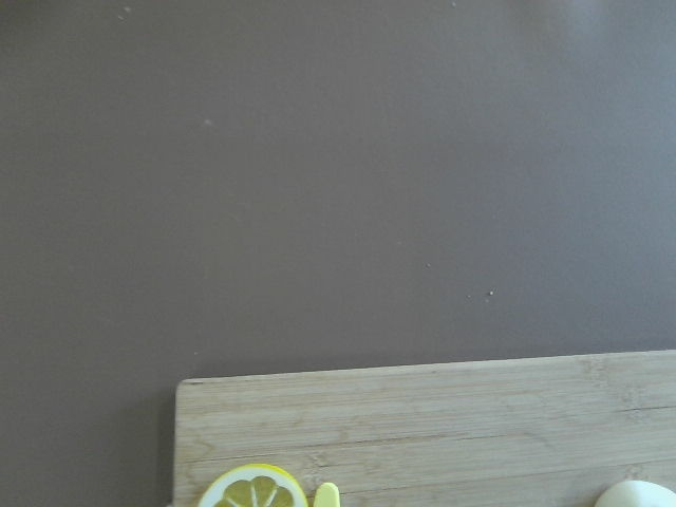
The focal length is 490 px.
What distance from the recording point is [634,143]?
0.365 metres

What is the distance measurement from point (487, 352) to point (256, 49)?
0.250 m

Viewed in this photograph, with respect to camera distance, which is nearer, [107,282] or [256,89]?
[107,282]

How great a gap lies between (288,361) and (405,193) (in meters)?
0.131

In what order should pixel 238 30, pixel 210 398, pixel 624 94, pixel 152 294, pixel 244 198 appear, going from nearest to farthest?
pixel 210 398 < pixel 152 294 < pixel 244 198 < pixel 238 30 < pixel 624 94

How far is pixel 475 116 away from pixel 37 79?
0.932 feet

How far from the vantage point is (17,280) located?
10.75 inches

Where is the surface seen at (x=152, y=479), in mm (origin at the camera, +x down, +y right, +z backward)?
(120, -100, -264)

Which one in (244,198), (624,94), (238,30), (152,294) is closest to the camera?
(152,294)

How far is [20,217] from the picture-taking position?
280 millimetres

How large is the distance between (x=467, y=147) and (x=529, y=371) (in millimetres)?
153

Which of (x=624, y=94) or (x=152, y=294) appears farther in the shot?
(x=624, y=94)

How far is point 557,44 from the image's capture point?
1.220ft

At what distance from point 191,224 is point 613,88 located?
32.6 cm

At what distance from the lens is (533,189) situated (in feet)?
1.123

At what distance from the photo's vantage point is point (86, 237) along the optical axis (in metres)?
0.284

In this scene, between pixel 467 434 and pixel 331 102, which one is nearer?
pixel 467 434

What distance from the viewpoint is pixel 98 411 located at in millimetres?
267

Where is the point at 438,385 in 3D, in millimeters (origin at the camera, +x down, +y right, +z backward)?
(75, 59, -287)

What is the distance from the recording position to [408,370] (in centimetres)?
28.6

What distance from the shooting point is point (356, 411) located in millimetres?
275

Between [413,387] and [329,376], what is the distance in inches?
1.97

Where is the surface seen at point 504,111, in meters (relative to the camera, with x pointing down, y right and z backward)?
(-0.104, 0.118, -0.351)
